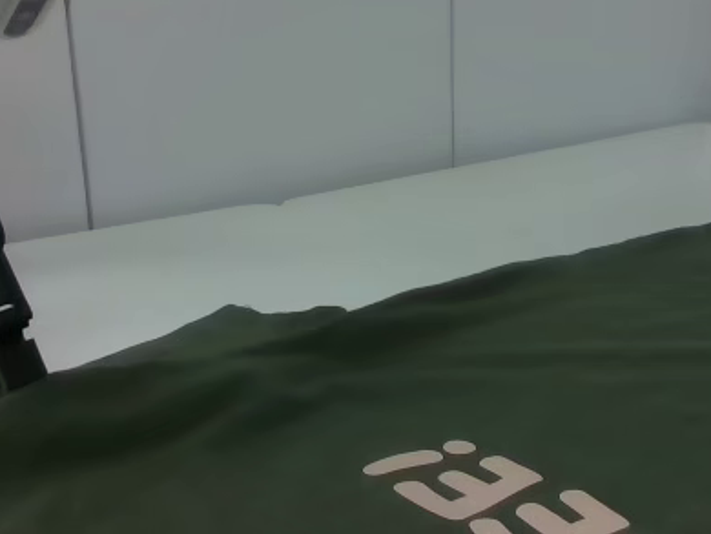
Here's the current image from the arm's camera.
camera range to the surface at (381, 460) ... 45.8 centimetres
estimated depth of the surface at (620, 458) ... 45.2 centimetres
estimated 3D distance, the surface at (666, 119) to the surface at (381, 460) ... 94.1 centimetres
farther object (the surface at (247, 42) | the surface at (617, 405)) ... the surface at (247, 42)
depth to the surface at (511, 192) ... 98.8 centimetres
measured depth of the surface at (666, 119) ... 129.3 centimetres
